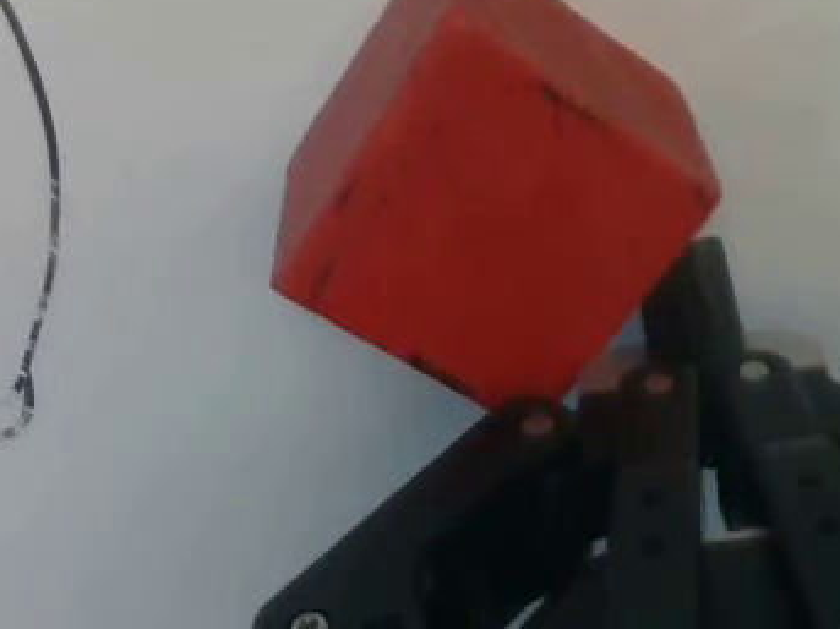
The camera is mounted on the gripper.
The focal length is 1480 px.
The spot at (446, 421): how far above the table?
0 millimeters.
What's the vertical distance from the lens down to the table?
248 millimeters.
